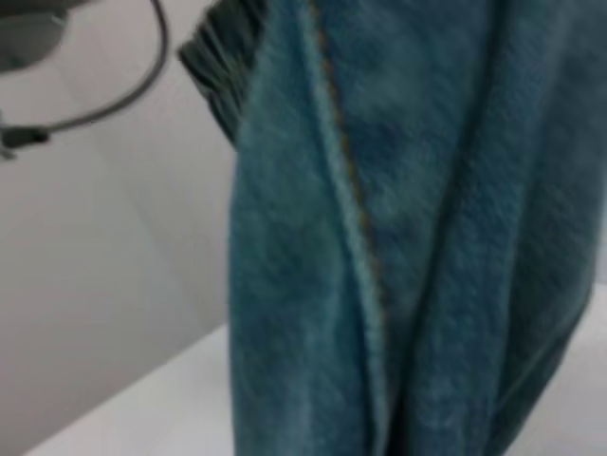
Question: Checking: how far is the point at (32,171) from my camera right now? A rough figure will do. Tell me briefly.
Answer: Around 40 inches.

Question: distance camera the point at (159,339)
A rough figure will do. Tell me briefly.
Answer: 45 inches.

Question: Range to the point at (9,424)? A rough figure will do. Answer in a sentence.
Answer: The camera is 39 inches from the point at (9,424).

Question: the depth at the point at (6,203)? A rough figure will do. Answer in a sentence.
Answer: Its depth is about 39 inches.

